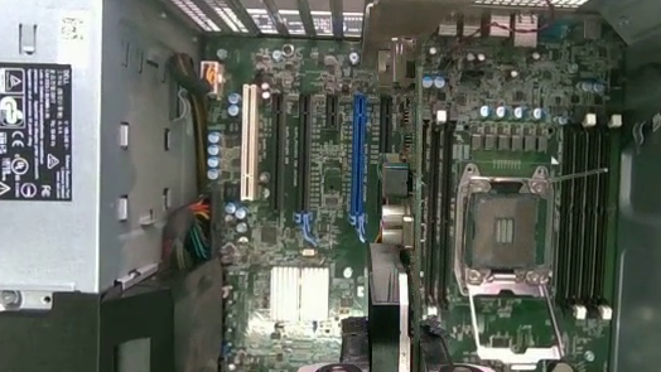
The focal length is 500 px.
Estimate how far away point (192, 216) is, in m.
0.33
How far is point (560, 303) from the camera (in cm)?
38.7
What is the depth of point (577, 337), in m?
0.39
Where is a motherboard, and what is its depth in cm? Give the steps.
Position in the image: (468, 158)
Edges: (213, 203), (614, 203)
Size in the image = 614 - 213 = 401 px
True size ≈ 30.9 cm
Distance from the camera = focal length · true size / size in the image = 500 · 30.9 / 401 = 38.5 cm
